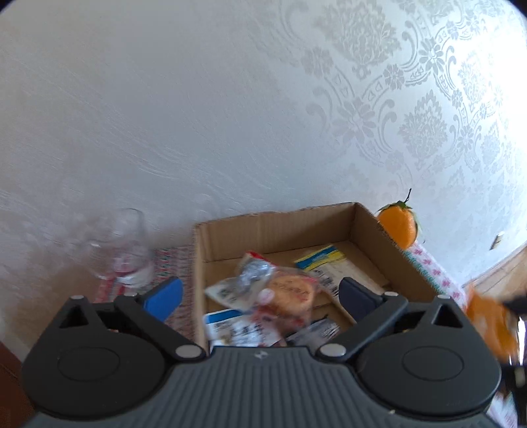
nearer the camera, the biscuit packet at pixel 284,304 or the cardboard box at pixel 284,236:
The biscuit packet.
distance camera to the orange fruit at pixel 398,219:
36 cm.
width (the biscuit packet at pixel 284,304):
6 cm.
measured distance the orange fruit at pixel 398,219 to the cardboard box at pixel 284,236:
19 cm.
